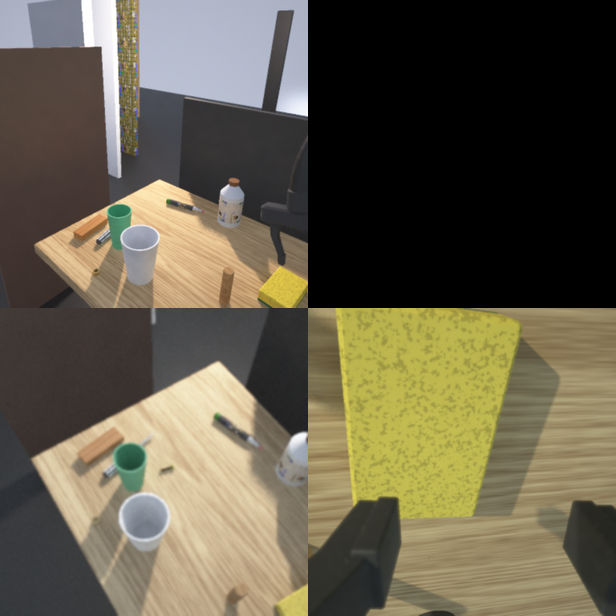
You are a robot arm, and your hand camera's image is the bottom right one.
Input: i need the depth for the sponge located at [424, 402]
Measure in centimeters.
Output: 11.1 centimeters
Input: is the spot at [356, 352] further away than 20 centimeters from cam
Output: no
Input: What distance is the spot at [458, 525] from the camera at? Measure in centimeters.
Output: 20.3 centimeters
